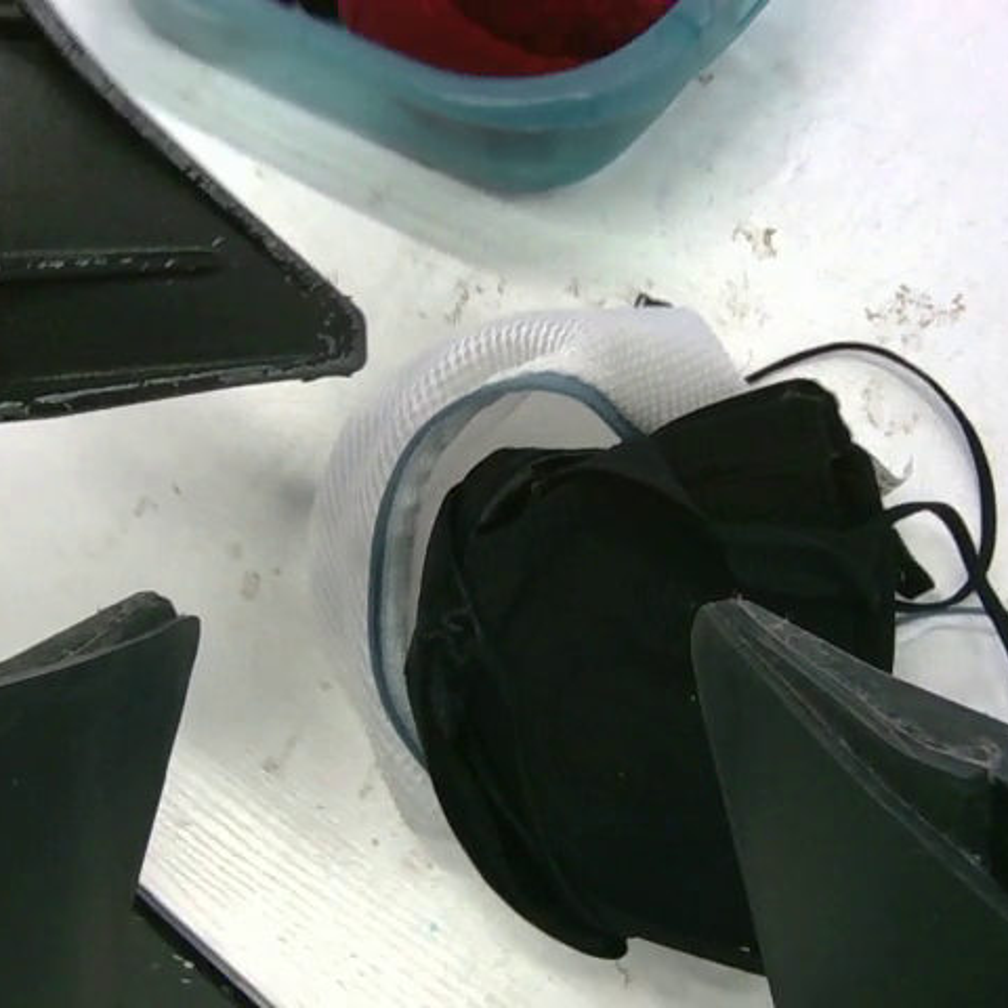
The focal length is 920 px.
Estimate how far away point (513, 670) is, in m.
0.226
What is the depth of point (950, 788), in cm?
7.3
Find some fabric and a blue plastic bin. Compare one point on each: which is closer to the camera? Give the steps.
Fabric: at (591, 540), depth: about 22.6 cm
Blue plastic bin: at (597, 99), depth: about 32.5 cm
Depths: 22.6 < 32.5
Answer: fabric
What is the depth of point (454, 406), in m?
0.264
